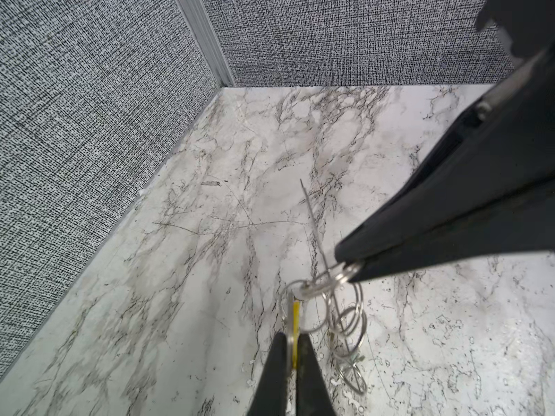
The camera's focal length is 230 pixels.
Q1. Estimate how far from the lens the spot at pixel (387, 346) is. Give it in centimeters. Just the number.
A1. 24.0

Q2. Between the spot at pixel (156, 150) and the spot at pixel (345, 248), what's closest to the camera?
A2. spot at pixel (345, 248)

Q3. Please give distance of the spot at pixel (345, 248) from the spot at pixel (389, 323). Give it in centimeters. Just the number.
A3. 23.5

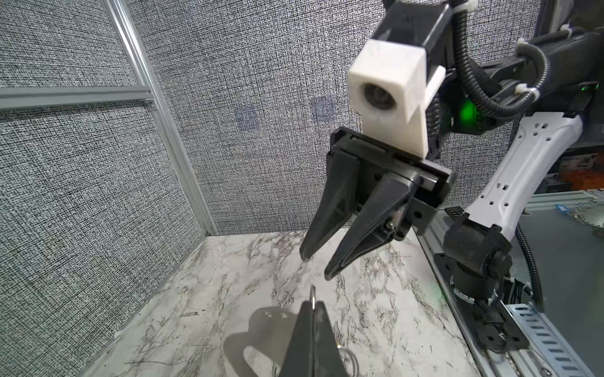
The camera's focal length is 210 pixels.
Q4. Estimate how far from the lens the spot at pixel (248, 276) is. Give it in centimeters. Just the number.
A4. 56.0

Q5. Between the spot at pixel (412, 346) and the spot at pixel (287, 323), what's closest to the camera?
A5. spot at pixel (412, 346)

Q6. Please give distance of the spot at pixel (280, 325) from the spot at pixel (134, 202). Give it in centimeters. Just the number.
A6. 50.7

